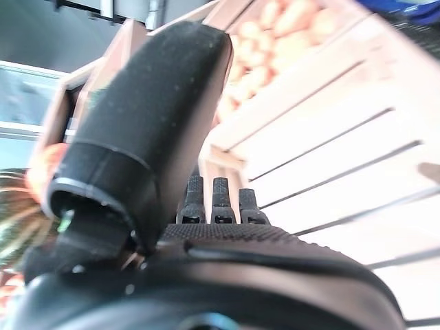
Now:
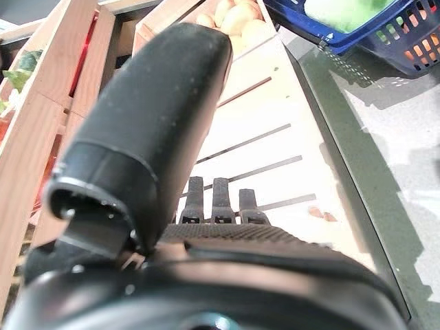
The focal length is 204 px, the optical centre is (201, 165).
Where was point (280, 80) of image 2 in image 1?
[369, 62]
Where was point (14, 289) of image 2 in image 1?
hidden
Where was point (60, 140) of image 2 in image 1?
hidden
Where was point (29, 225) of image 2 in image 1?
hidden
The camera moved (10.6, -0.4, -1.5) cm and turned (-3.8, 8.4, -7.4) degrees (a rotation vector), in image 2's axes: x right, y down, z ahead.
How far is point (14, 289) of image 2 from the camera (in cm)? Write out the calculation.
Same point in image 1: hidden, so can't triangulate
Estimated depth ≈ 27.2 cm
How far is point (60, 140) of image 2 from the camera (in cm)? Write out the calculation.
Same point in image 1: hidden, so can't triangulate
Estimated depth ≈ 37.9 cm
